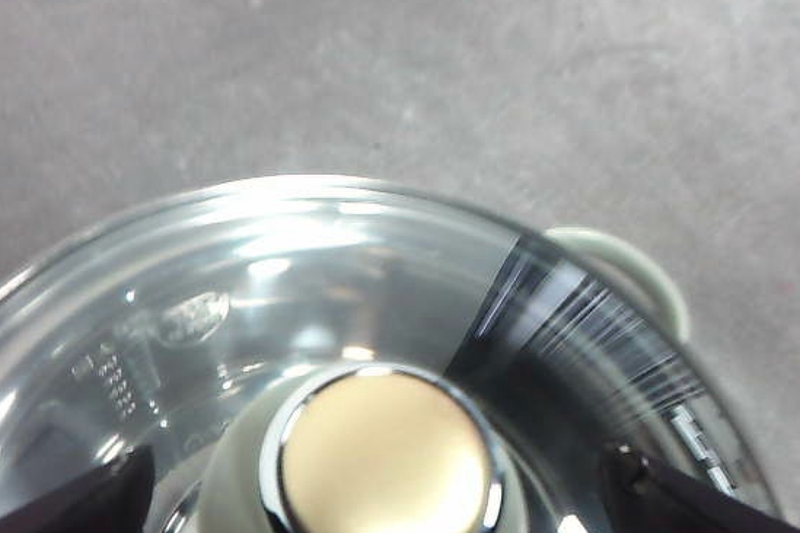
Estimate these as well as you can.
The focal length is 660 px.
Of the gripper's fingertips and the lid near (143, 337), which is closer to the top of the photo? The lid near (143, 337) is nearer the top of the photo than the gripper's fingertips.
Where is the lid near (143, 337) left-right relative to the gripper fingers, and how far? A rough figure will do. My estimate is 7 cm to the left.
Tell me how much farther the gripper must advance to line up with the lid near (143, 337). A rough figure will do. I'd say 8 cm.
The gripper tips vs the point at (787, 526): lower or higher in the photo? The gripper tips are higher in the photo.
